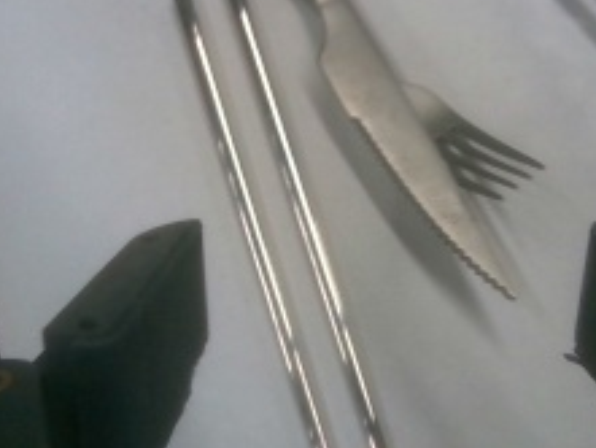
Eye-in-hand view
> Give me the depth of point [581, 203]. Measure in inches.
7.1
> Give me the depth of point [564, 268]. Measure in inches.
6.9
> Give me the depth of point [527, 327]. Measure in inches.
6.7
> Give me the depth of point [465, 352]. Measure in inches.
6.7
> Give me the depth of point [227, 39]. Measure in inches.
8.4
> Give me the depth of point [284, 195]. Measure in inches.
7.5
